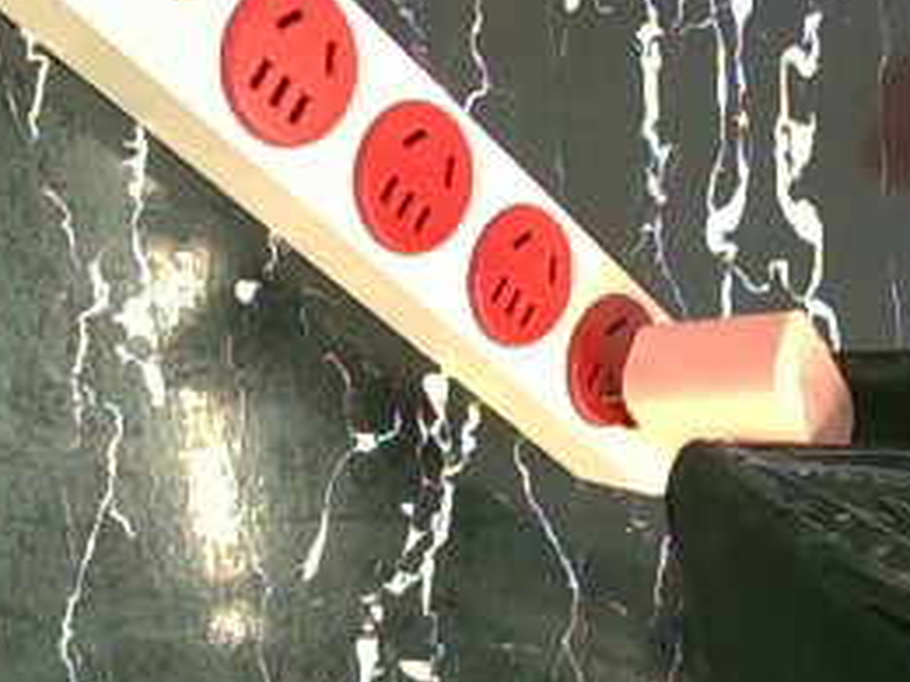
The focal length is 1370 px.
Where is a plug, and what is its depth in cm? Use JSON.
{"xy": [729, 389], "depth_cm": 33.1}
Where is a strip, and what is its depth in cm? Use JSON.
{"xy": [362, 176], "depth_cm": 31.5}
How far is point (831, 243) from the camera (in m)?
0.485
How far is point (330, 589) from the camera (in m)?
0.361
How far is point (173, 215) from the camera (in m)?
0.320
